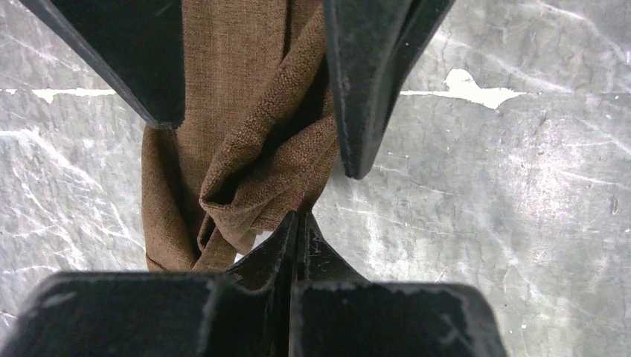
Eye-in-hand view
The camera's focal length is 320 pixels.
Q1. How far away does the spot at (202,236) sit from the point where this was shot? Use cm.
A1. 17.4 cm

Q2. What is the true 3D distance from the spot at (115,326) to the spot at (202,236)? Use cm.
A2. 14.9 cm

Q3. Farther one, the spot at (560,145) or the spot at (115,326)?
A3. The spot at (560,145)

Q4. In this picture, how far from the camera is the spot at (466,211)? Use cm.
A4. 17.1 cm

Q5. What's the camera's distance to the spot at (369,199)? Use cm.
A5. 18.5 cm

Q6. With the spot at (569,315) as zero, what's the depth of the spot at (85,106)? Use cm.
A6. 6.5 cm

Q7. The spot at (85,106) from the spot at (369,199), distance? Use cm.
A7. 21.5 cm

Q8. How far is the spot at (466,211) located from the spot at (560,145)? Use cm.
A8. 5.3 cm

